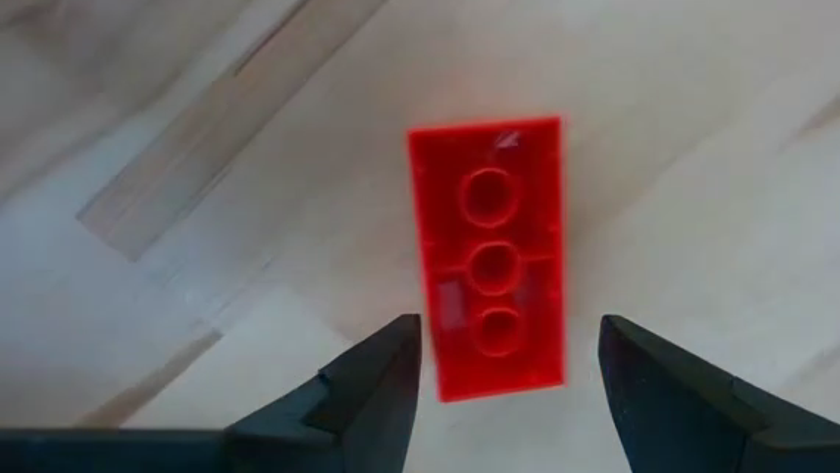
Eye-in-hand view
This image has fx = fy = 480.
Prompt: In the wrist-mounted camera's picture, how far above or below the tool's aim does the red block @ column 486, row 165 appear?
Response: 3.8 centimeters up.

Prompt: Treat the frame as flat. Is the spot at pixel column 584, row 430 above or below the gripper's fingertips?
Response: Below.

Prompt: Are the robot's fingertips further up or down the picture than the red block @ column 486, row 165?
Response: Down.

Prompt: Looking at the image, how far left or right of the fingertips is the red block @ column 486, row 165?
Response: 0.7 centimeters to the left.

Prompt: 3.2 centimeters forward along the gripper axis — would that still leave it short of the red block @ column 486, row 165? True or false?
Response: False.

